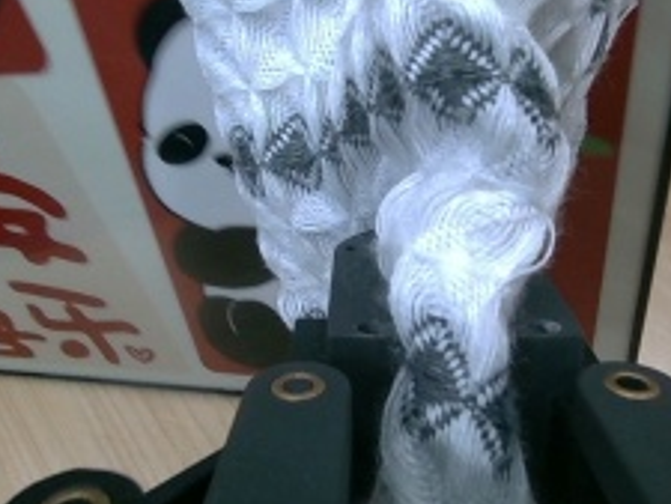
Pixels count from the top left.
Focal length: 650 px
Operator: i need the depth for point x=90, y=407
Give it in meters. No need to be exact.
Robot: 0.29 m
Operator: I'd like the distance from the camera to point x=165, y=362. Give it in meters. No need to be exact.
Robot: 0.26 m
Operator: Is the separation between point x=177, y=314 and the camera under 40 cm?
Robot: yes
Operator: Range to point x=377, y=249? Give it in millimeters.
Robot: 85 mm
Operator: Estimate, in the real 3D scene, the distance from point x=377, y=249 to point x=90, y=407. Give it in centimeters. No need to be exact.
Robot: 24 cm
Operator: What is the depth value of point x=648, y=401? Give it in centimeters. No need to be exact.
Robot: 7 cm
